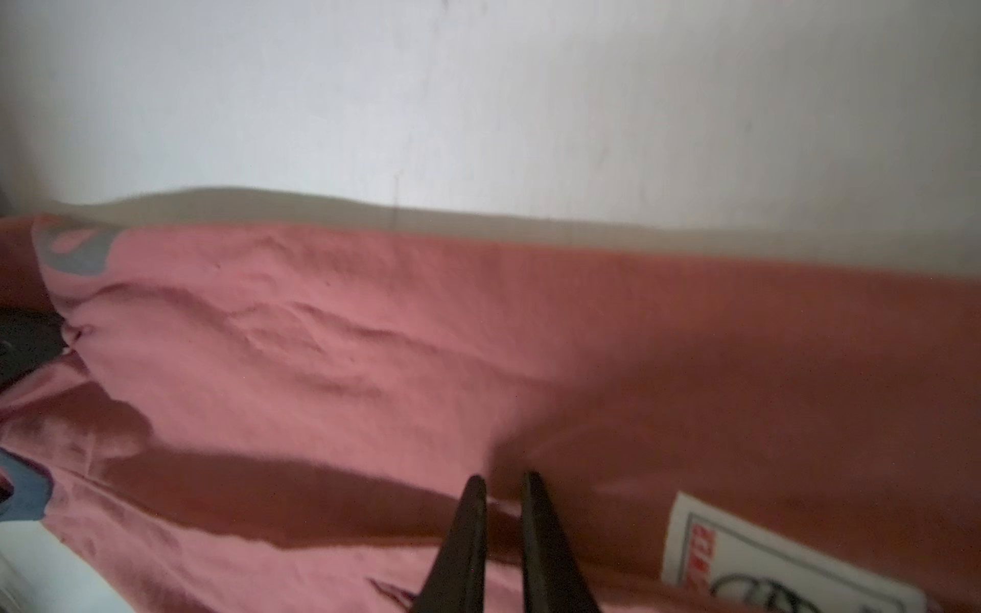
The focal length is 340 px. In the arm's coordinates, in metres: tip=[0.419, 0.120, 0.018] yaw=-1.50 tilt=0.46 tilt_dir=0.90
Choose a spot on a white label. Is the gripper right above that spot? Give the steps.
White label: at (727, 558)
Where the gripper would land: (497, 494)
Offset right in the image: about 0.055 m
Offset up in the image: about -0.001 m
Image right, in the arm's axes = (cos(yaw), sin(yaw)) = (cos(-1.50), sin(-1.50)) = (0.071, -0.997)
Image up, in the arm's axes = (-sin(yaw), cos(yaw)) = (0.997, 0.071)
Move = offset right * image right + offset up * image up = 0.055 * (0.071, -0.997) + (-0.001) * (0.997, 0.071) = (0.003, -0.055) m
New position = tip + move = (0.419, 0.120) + (0.003, -0.055) = (0.422, 0.065) m
Distance to move = sqrt(0.003^2 + (-0.055)^2) = 0.055 m
Lined up (within 0.02 m)? 0.055 >= 0.02, so no
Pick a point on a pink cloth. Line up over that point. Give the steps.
Pink cloth: at (284, 390)
Where the gripper would land: (497, 494)
Offset right in the image: about -0.081 m
Offset up in the image: about 0.016 m
Image right, in the arm's axes = (cos(yaw), sin(yaw)) = (cos(-1.50), sin(-1.50)) = (0.071, -0.997)
Image up, in the arm's axes = (-sin(yaw), cos(yaw)) = (0.997, 0.071)
Move = offset right * image right + offset up * image up = -0.081 * (0.071, -0.997) + 0.016 * (0.997, 0.071) = (0.010, 0.082) m
New position = tip + move = (0.419, 0.120) + (0.010, 0.082) = (0.429, 0.202) m
Distance to move = sqrt(0.010^2 + 0.082^2) = 0.083 m
Lined up before the move (within 0.02 m)? 0.083 >= 0.02, so no
